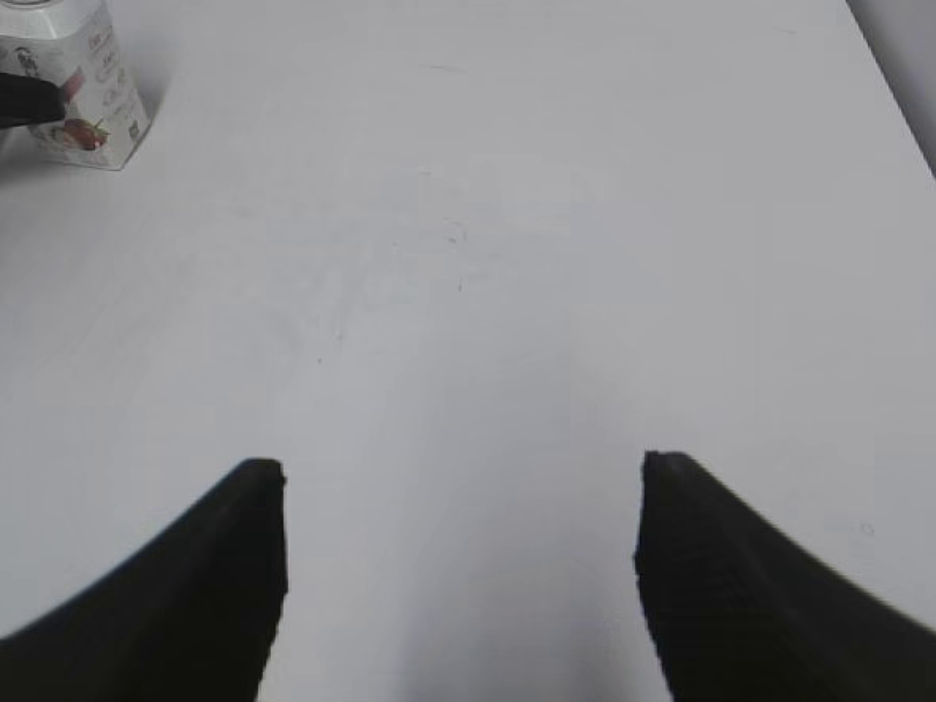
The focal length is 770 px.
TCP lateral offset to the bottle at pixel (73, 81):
21.1 centimetres left
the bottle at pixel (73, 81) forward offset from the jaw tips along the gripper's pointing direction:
36.7 centimetres
